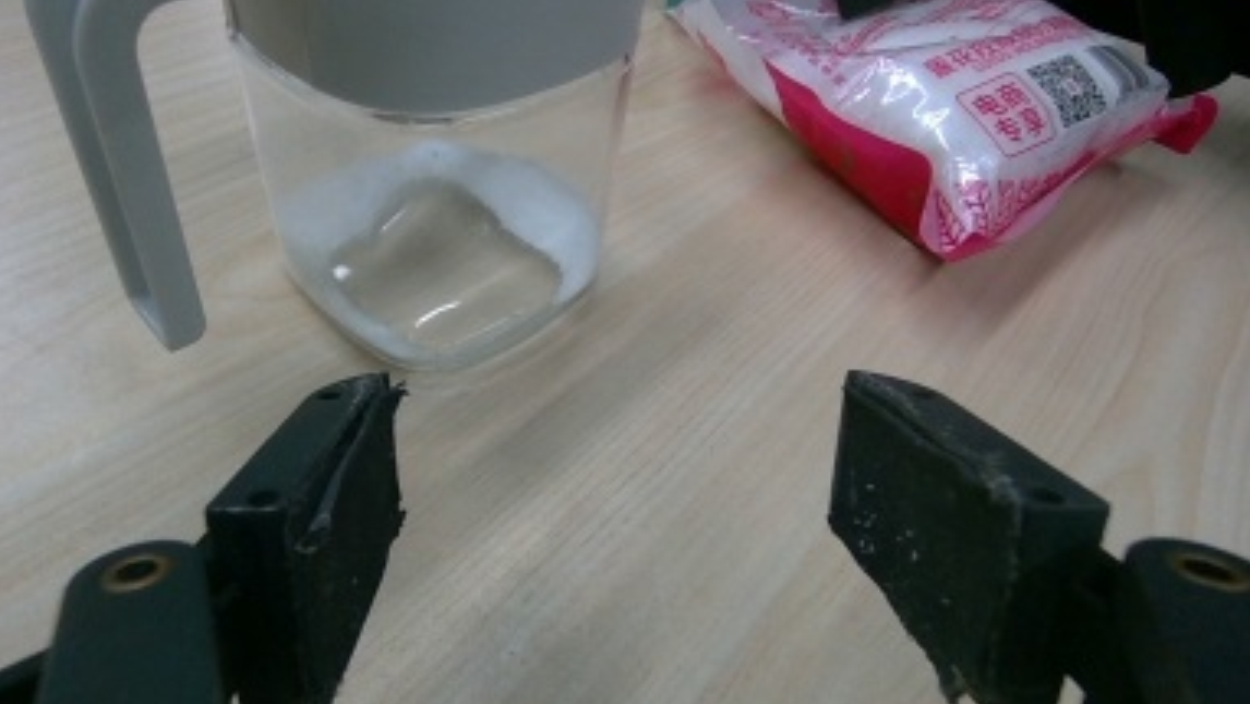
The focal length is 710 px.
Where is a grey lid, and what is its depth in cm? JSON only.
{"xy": [417, 44], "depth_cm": 11.1}
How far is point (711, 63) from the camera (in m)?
0.307
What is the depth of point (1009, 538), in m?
0.066
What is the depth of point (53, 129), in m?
0.227
